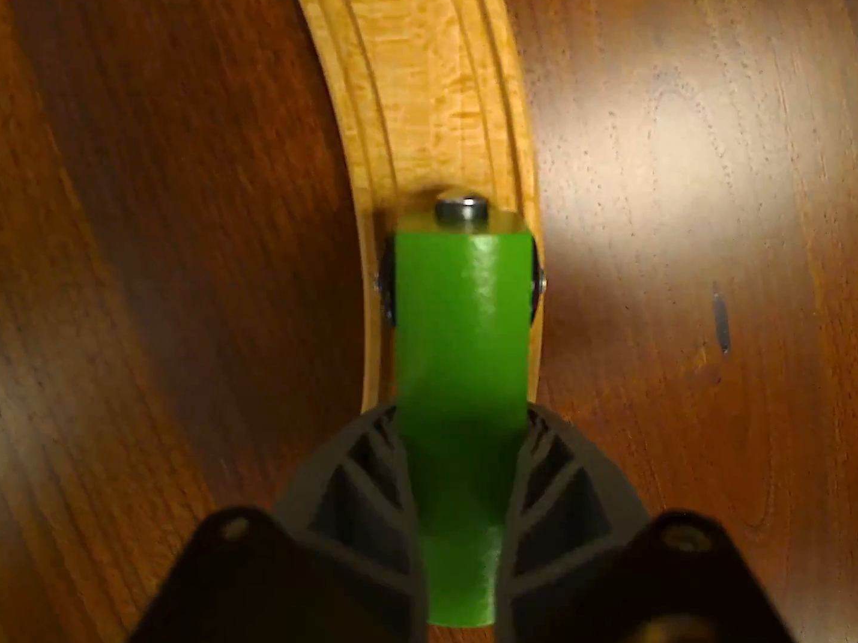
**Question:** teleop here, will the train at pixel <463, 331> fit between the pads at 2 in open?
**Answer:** yes

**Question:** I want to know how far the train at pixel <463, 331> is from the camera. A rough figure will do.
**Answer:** 10 cm

